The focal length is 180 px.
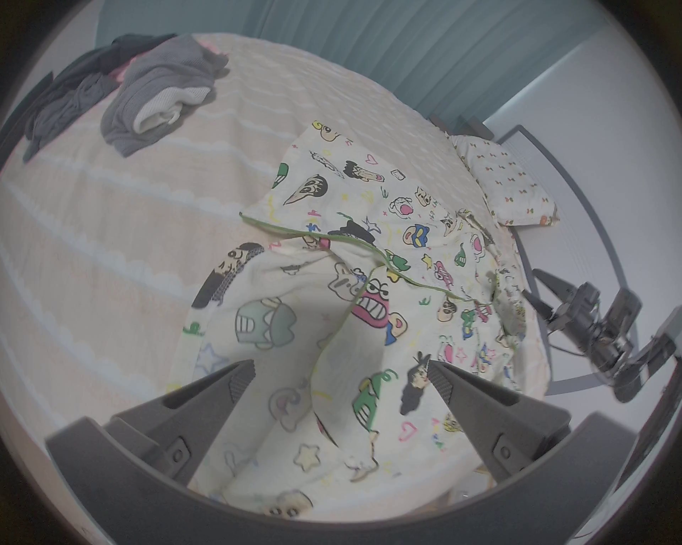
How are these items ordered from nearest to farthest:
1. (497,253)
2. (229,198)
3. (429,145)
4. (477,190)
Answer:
(229,198) → (497,253) → (429,145) → (477,190)

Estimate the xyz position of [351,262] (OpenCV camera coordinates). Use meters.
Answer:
(0.011, -0.009, 0.169)

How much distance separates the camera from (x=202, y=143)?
155 millimetres

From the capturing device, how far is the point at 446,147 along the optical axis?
2.230ft

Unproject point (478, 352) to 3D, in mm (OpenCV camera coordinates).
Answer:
(216, 126, 230)

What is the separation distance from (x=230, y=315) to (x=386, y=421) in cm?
15.8

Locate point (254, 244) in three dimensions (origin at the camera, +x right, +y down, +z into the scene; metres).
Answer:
(-0.063, -0.021, 0.130)

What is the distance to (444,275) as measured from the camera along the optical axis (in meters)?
0.242

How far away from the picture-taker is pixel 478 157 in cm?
69.5

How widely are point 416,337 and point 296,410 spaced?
5.39 inches

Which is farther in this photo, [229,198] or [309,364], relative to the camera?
[229,198]

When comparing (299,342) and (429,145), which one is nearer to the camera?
(299,342)

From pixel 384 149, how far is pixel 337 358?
0.385m

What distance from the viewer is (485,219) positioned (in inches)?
19.47

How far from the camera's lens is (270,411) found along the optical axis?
4.05 inches

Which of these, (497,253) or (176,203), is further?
(497,253)

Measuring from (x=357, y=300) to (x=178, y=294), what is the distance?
145 mm

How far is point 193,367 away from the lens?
0.095 metres

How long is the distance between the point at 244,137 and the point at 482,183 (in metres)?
0.931

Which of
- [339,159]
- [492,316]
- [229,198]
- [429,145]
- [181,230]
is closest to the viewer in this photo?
[181,230]

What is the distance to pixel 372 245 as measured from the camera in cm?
16.2

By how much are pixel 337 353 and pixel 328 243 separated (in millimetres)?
90

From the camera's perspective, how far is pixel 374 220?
21.9 centimetres
